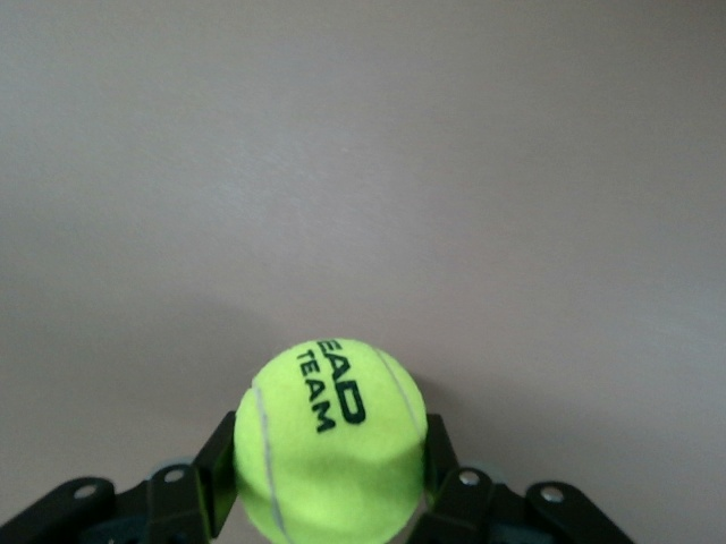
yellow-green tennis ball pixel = <330, 436>
